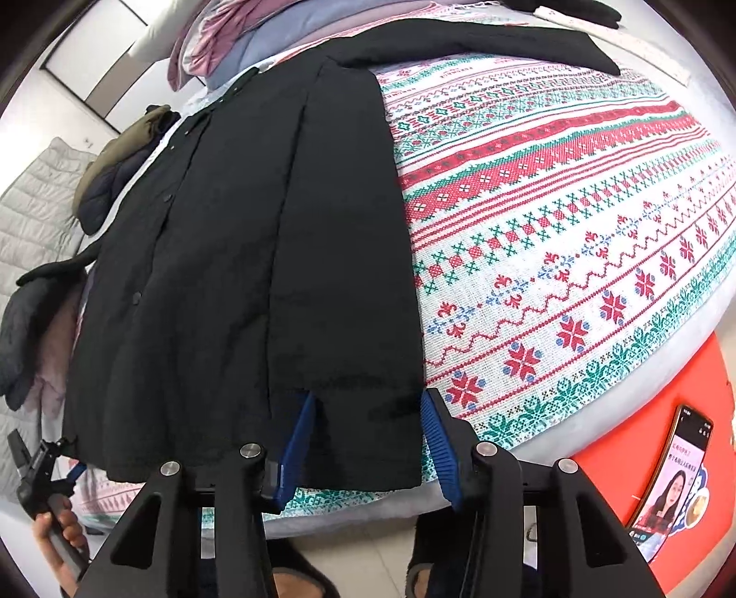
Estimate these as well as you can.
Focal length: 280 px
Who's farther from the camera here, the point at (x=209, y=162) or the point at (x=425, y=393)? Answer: The point at (x=209, y=162).
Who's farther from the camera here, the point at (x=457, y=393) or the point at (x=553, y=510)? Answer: The point at (x=457, y=393).
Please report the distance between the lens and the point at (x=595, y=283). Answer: 0.117 metres.
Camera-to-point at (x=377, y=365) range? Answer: 0.134 metres.
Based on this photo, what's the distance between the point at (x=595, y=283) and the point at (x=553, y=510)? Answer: 0.121 metres.
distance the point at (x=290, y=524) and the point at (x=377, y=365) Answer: 0.109 metres.
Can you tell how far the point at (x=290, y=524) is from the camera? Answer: 0.130 metres.
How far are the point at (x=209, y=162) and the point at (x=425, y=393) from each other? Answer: 0.357 metres.
